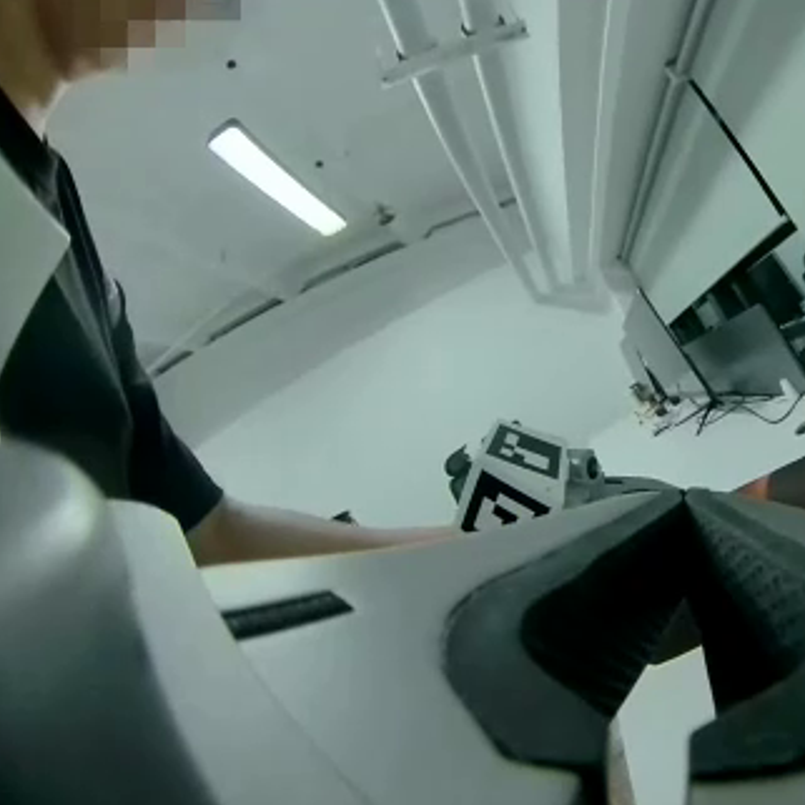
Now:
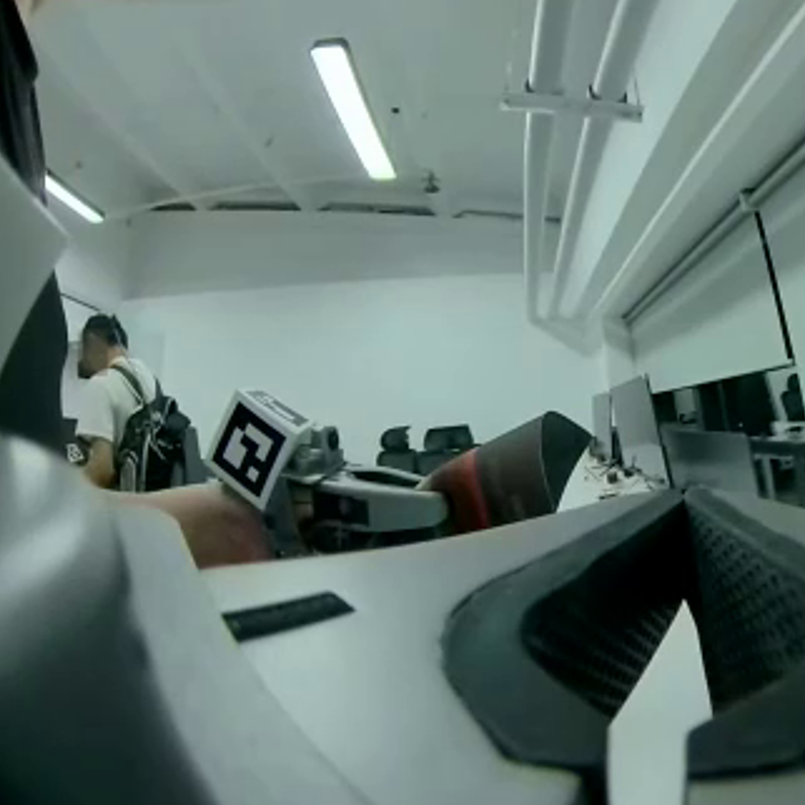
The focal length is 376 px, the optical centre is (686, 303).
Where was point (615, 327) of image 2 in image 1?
[615, 271]
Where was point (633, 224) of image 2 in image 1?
[580, 157]
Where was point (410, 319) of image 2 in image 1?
[425, 350]
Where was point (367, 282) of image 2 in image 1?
[371, 335]
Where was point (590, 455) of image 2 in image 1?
[639, 401]
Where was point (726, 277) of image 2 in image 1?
[690, 163]
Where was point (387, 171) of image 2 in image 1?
[338, 223]
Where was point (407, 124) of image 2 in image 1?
[336, 171]
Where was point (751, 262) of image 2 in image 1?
[706, 135]
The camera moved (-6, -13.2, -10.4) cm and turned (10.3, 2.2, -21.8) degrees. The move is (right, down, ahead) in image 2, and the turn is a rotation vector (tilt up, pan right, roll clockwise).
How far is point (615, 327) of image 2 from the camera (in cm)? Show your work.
In image 1: (615, 271)
Lens distortion: small
With the camera's turn undone = (615, 271) rotated by (-10.3, -2.2, 21.8) degrees = (605, 310)
Parallax in y = 310 - 327 = -17 px
Pixels from centre = 310 - 303 = 7 px
Depth = (focal length × move down - pixels from centre × move ahead) / parallax = (376 × (-13.2) - 7 × (-10.4)) / (-17) = (-4963.2 - (-72.8)) / (-17) = -4890.4 / (-17) = 287.7 cm
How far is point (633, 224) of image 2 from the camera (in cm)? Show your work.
In image 1: (580, 157)
Lens distortion: too large to triangulate
Depth by eye ≈ 188.5 cm
